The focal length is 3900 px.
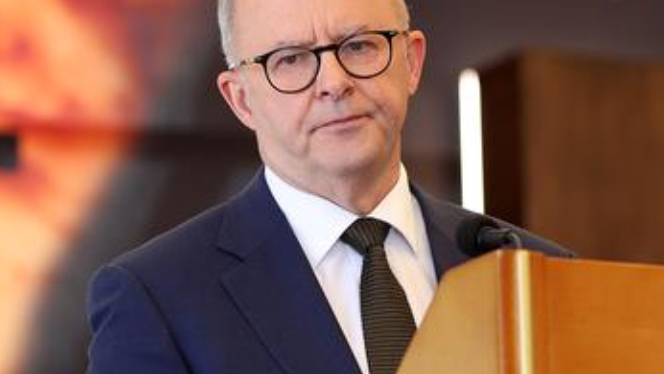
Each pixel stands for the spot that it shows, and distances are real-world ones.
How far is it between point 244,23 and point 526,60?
7.20m

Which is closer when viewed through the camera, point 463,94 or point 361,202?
point 361,202

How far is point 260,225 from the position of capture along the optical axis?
4.82m

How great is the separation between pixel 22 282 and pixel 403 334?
6.94 meters

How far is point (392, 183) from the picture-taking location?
4.97 meters

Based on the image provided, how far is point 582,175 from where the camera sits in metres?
12.2

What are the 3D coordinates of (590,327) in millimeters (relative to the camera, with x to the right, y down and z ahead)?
(206, 112, 3108)

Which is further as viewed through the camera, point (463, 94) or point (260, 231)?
point (463, 94)

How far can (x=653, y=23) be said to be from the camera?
42.6ft

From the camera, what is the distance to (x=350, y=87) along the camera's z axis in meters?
4.78

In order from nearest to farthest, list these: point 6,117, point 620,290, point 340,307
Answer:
point 620,290, point 340,307, point 6,117

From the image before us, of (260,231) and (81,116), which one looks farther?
(81,116)

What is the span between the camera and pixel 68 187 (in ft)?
38.3

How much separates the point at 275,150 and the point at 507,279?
1.89 meters

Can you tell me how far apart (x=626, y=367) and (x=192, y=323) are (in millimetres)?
1444

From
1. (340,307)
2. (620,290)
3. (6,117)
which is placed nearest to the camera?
(620,290)

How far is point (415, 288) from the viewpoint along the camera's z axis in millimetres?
4891

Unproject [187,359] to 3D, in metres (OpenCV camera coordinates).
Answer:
(-0.17, 0.20, 4.47)

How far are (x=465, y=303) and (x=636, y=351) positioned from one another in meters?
0.14

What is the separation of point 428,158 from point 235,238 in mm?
7521

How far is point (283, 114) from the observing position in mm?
4811

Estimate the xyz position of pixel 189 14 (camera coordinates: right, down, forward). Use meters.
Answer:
(-0.44, -0.54, 12.16)

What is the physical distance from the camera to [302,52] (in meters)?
4.82
